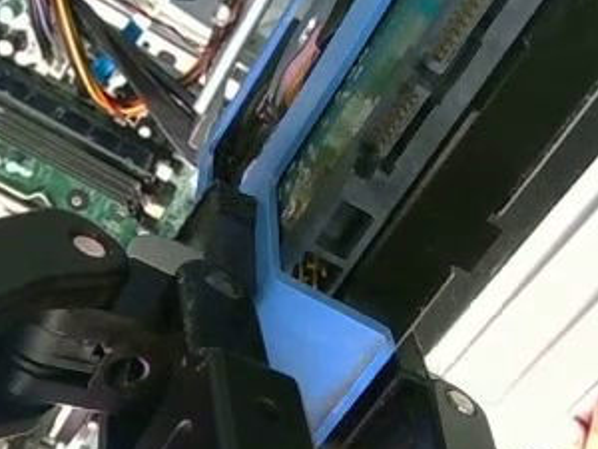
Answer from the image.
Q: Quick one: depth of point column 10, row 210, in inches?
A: Roughly 15.8 in from the viewpoint.
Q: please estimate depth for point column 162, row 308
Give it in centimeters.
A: Looks like 11.9 cm.
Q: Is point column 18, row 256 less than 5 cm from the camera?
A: no
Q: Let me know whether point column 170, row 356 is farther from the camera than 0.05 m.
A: yes
